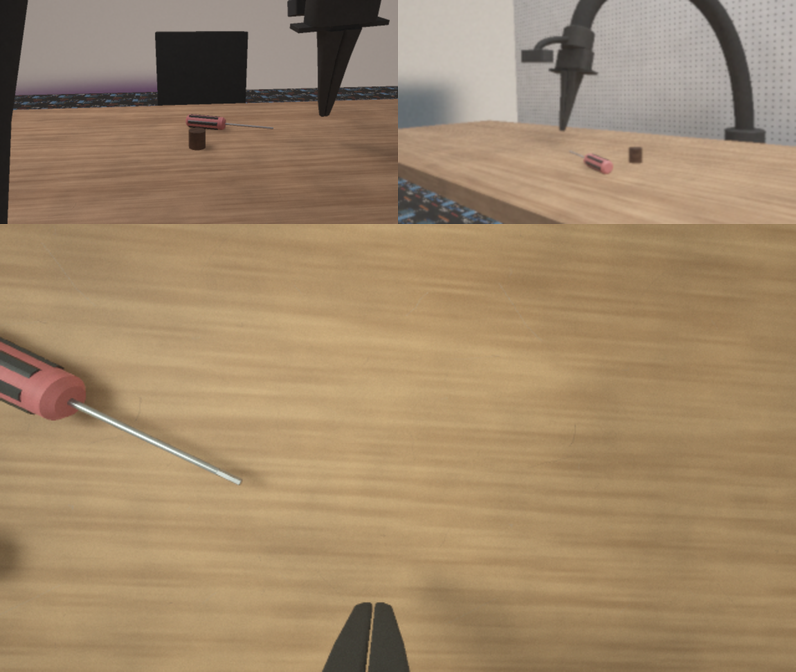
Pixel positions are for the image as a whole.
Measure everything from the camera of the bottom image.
Query: The screwdriver, relative to the gripper: left side or right side?
Result: I'd say left.
Query: What's the approach-axis offset to the screwdriver from the fingertips in meters?
Result: Still 0.031 metres.
Query: Which direction, up or down in its own view, must the hand go to point right at the screwdriver?
Result: Move the hand up.
